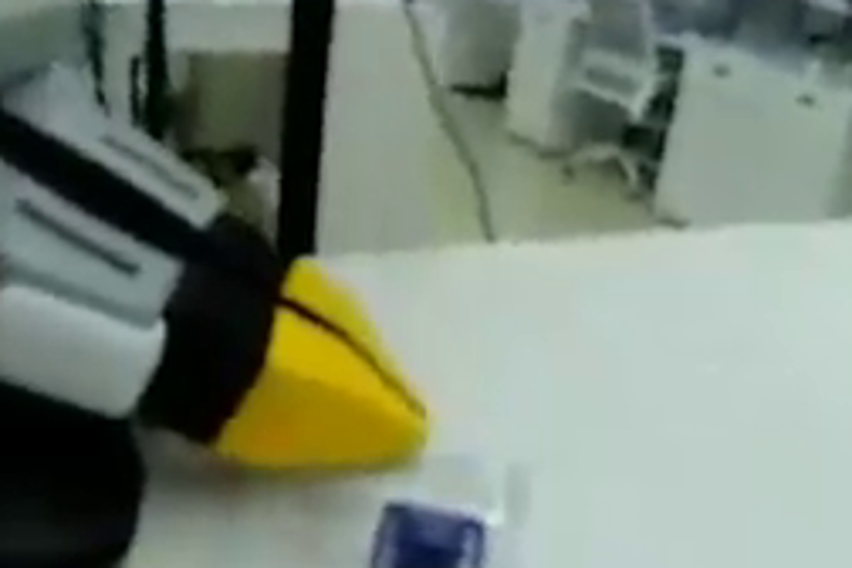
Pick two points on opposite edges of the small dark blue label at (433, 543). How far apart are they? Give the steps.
Real span ~ 2.5 cm
Opposite edges: (378, 535), (485, 551)
Span in pixels = sqrt((485 - 378)**2 + (551 - 535)**2) = 108 px
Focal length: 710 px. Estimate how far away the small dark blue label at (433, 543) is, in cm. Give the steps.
Distance from the camera = focal length * real span / span in pixels = 710 * 2.5 / 108 = 16.4 cm
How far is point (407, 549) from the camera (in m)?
0.154
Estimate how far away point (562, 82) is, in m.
3.265
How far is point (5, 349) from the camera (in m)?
0.111
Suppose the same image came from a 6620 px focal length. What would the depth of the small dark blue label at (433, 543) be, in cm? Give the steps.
Distance from the camera = focal length * real span / span in pixels = 6620 * 2.5 / 108 = 153.2 cm
